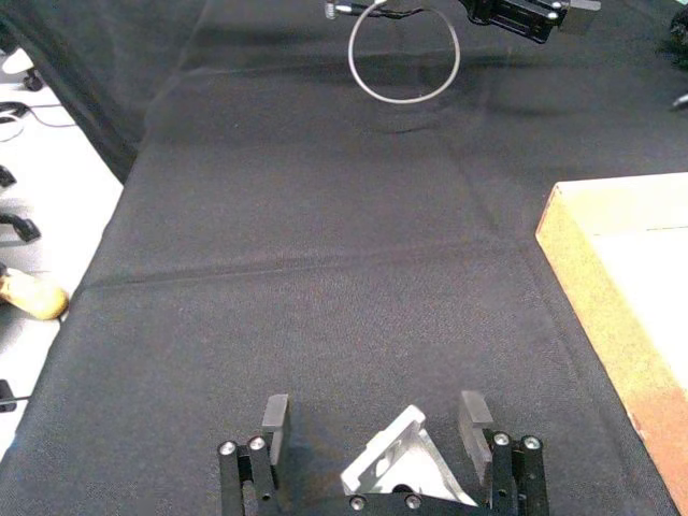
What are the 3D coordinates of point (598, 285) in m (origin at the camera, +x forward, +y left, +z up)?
(0.201, -0.122, -0.013)

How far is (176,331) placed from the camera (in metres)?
0.224

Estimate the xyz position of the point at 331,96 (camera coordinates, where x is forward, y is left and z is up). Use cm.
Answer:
(38.3, 1.1, 14.8)

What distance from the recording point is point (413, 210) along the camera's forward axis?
0.921ft

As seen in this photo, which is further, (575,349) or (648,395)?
(575,349)

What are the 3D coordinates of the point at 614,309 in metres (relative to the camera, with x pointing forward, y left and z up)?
(0.191, -0.123, -0.023)

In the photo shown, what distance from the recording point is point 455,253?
0.254 meters

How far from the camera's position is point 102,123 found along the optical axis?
0.974 metres

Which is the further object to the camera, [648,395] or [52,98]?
[52,98]

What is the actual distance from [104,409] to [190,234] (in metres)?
0.115

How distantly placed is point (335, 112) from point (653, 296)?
0.872 feet

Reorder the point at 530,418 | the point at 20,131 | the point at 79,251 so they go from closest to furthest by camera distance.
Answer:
the point at 530,418 → the point at 79,251 → the point at 20,131

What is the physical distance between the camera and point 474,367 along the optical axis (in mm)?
206

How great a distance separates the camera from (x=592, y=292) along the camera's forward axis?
0.678ft

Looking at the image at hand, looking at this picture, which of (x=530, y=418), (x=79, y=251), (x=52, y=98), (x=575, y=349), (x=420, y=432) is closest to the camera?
(x=420, y=432)

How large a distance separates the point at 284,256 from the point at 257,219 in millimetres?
39

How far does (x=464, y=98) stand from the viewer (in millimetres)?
374

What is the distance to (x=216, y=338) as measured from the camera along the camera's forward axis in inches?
8.68

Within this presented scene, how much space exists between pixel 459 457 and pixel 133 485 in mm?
137

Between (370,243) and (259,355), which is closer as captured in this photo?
(259,355)

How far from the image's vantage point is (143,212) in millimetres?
287

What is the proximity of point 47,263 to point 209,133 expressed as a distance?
3.828ft

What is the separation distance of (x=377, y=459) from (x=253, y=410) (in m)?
0.071
